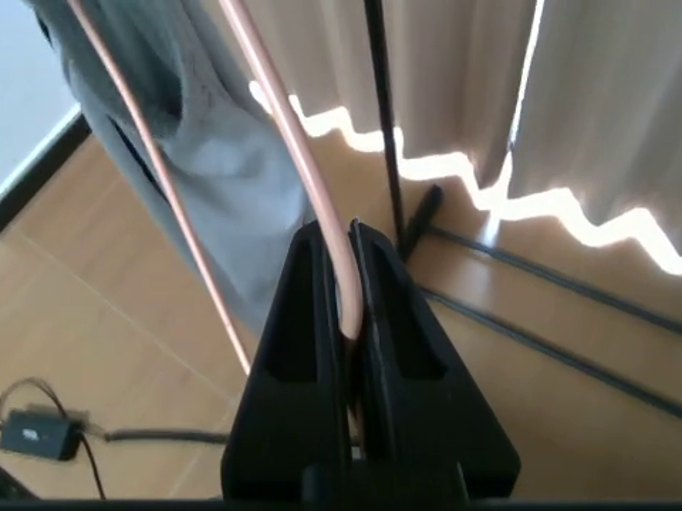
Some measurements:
I'm trying to figure out if the point at (x=587, y=432) or the point at (x=607, y=77) is closer to the camera. Which?
point at (x=607, y=77)
quick q: the point at (x=573, y=354) under 200 cm from the cam?
Yes
Between the point at (x=84, y=161) and the point at (x=85, y=385), which is nearer the lens?
point at (x=85, y=385)
How far from the camera would you say the point at (x=71, y=290) is in cm? Leave out the unit.
131.2
What's the depth to the point at (x=479, y=351) in cm? Leave out the unit.
104.0
